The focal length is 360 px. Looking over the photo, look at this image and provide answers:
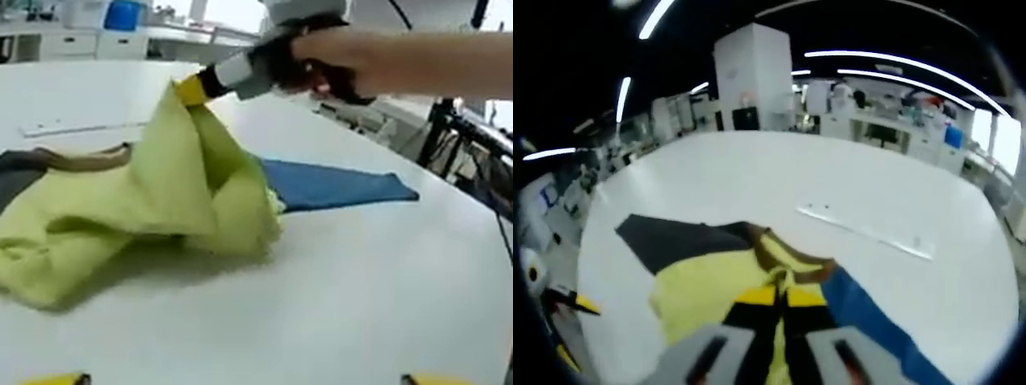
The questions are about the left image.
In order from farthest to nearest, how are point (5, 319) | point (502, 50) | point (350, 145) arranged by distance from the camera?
1. point (350, 145)
2. point (502, 50)
3. point (5, 319)

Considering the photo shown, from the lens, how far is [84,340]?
18.5cm

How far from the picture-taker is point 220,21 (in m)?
5.952

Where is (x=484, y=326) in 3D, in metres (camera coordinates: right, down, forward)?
(0.239, 0.131, 0.298)

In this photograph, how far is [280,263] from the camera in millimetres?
312

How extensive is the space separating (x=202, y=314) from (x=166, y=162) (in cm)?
11.8

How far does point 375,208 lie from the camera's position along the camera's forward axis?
18.94 inches

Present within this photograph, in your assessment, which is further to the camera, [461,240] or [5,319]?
[461,240]

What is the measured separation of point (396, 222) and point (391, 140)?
2269mm

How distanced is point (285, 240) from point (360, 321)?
11.1 cm

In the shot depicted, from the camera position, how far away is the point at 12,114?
47.0 centimetres

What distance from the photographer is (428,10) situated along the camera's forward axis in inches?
166.56

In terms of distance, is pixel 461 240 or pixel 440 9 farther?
pixel 440 9

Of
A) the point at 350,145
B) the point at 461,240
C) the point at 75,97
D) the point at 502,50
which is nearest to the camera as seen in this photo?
the point at 502,50

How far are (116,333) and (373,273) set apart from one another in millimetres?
244

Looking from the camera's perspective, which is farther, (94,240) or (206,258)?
(206,258)

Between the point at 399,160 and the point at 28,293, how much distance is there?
29.68 inches

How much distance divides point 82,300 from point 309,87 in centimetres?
25.5

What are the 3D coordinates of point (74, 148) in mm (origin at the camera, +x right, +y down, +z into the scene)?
(-228, -59, 409)

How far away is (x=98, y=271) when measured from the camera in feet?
0.789

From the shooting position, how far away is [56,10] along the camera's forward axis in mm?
5058

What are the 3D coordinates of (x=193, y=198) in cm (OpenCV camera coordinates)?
(-4.8, 0.4, 27.0)

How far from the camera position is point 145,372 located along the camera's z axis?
0.180m
